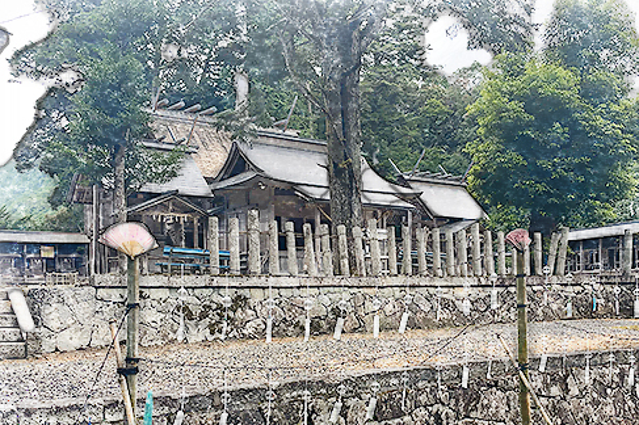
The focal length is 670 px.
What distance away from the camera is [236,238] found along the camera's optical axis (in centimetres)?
917

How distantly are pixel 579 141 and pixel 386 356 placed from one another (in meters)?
12.3

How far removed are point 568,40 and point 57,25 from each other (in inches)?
549

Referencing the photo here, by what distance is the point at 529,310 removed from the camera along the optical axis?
1191 centimetres

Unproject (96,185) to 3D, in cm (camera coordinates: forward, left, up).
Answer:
(1688, 550, 66)

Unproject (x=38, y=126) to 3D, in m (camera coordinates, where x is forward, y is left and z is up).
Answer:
(16.49, 6.70, 2.05)

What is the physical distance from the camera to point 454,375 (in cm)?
602

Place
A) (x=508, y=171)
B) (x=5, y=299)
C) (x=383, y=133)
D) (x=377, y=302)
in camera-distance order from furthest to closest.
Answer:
1. (x=383, y=133)
2. (x=508, y=171)
3. (x=377, y=302)
4. (x=5, y=299)

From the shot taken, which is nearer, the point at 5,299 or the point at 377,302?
the point at 5,299

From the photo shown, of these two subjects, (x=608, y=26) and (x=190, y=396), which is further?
(x=608, y=26)

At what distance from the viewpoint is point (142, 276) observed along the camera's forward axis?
828 centimetres

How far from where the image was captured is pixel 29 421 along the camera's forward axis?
4277mm

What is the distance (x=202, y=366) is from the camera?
245 inches

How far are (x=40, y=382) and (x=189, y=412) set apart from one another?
1870 millimetres

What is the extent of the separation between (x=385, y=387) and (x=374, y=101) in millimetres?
17912

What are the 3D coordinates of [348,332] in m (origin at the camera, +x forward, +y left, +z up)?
(9.64, -0.42, -1.75)

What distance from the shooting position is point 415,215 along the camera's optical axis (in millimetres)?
19643

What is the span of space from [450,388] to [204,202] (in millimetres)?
12226

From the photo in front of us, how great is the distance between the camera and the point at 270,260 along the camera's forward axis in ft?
30.7

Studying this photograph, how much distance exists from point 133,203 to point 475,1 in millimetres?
9662

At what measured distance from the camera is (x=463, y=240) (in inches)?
450

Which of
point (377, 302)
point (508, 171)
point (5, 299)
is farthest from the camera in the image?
point (508, 171)

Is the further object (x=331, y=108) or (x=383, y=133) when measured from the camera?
(x=383, y=133)
